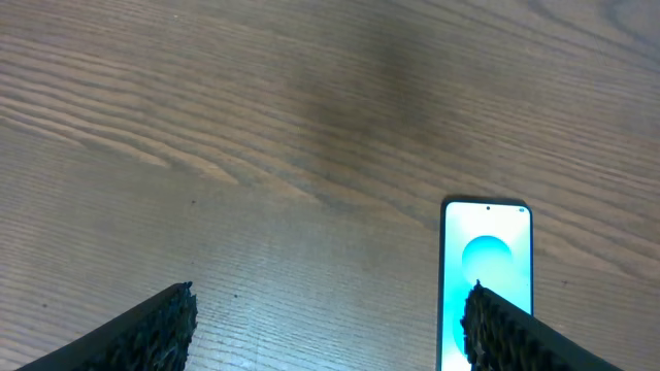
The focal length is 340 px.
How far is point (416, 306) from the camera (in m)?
0.277
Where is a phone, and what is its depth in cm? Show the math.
Pixel: (487, 254)
Edges: (439, 283), (532, 285)
Size in pixels = √((532 − 439)² + (285 − 283)²) = 93 px
Physical size ≈ 7.8 cm
Depth = focal length × physical size ÷ size in pixels = 340 × 7.8 ÷ 93 = 28.5 cm
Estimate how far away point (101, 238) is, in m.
0.278
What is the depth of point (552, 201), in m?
0.294
